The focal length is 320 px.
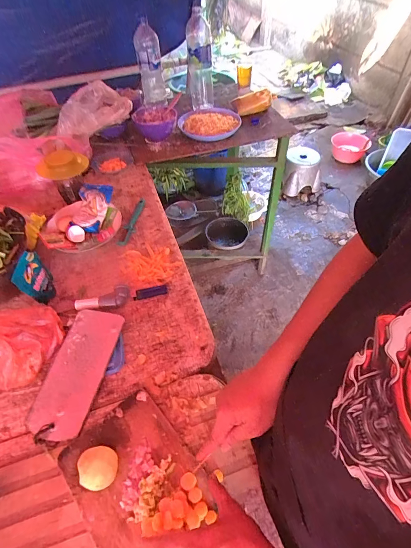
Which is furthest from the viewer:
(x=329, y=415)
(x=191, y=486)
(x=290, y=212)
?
(x=290, y=212)

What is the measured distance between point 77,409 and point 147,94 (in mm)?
1103

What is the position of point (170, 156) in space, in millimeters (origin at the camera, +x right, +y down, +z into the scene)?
(-116, -394, 1058)

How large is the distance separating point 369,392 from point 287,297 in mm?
1449

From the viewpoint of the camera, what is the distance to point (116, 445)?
49.9 centimetres

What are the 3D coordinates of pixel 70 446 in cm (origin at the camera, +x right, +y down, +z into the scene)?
(-21.3, 27.2, 49.7)

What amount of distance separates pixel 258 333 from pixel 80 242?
0.996 metres

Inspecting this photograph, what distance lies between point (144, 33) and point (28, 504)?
123.7 cm

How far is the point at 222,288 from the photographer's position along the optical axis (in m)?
1.708

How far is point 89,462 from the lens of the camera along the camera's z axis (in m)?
0.453

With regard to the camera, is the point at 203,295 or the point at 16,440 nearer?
the point at 16,440

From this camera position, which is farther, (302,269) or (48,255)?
(302,269)

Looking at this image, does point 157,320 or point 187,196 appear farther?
point 187,196

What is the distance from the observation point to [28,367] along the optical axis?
0.569 m

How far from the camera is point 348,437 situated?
0.793 ft

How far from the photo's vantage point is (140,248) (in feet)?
2.517

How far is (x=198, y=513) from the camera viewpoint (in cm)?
43.7

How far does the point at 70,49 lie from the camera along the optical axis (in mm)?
1505

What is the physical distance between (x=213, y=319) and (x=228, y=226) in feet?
1.844

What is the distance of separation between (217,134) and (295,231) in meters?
1.027

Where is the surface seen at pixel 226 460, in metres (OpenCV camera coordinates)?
(0.033, 0.290, 0.492)

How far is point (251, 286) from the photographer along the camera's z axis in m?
1.709

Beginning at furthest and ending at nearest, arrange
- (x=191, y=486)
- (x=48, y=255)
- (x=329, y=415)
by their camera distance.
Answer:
1. (x=48, y=255)
2. (x=191, y=486)
3. (x=329, y=415)
